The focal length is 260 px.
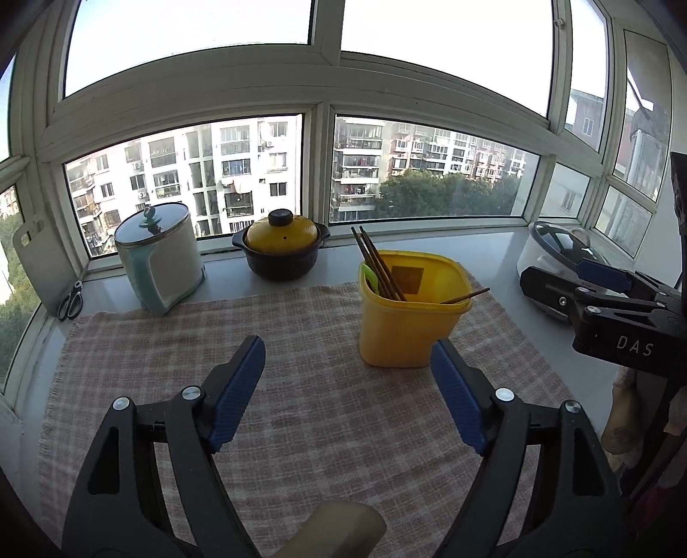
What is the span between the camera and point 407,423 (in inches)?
11.86

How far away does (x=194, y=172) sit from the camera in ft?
1.630

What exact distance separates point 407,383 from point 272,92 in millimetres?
550

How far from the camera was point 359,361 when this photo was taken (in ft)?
1.262

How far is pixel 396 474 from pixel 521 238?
904mm

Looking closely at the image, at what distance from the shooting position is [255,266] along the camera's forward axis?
1.643ft

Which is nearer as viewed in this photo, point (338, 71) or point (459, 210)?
point (338, 71)

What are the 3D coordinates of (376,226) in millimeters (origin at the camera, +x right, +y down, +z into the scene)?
(87, -122, 714)

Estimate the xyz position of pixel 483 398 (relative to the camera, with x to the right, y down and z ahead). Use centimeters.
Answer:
(4.4, 4.0, 6.8)

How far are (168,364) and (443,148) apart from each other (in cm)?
80.8

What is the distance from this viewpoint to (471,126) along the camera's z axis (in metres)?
0.578

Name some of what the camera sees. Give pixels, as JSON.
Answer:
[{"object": "white cutting board", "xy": [41, 262]}]

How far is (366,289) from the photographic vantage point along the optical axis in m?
0.306

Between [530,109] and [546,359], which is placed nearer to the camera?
[546,359]

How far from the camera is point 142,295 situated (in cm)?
34.5

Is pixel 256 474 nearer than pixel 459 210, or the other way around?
pixel 256 474

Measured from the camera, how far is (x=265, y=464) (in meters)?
0.242

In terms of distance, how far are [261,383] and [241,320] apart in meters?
0.132
